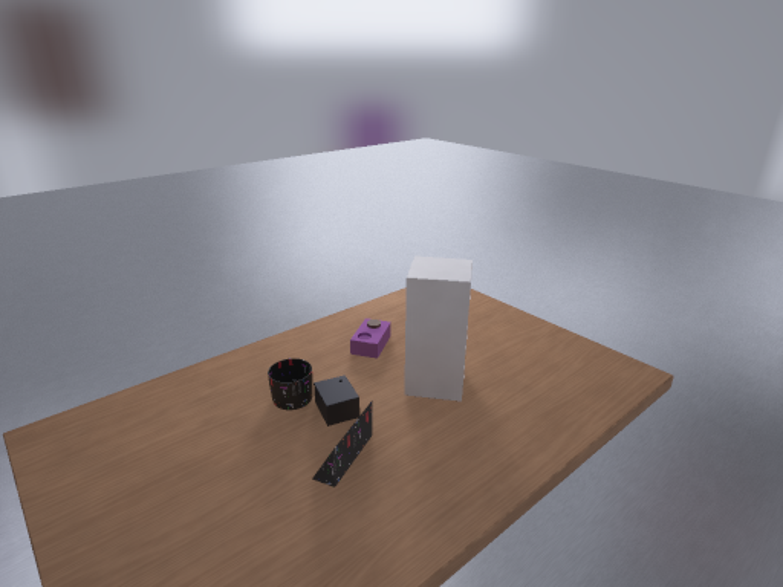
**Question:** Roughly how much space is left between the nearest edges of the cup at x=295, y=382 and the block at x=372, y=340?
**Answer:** About 12.3 cm.

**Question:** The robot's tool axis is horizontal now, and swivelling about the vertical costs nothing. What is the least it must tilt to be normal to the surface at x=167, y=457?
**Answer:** About 90 deg.

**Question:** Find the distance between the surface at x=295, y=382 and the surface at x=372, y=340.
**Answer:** About 19.8 cm.

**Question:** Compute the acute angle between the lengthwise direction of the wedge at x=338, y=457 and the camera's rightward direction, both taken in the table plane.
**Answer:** About 66 deg.

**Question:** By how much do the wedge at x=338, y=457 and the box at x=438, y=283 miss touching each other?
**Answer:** About 10.7 cm.

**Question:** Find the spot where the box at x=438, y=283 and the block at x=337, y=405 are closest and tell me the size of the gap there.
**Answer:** About 8.6 cm.

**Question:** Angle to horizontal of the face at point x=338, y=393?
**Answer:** About 1 deg.

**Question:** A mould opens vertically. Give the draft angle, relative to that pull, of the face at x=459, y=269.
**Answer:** About 90 deg.

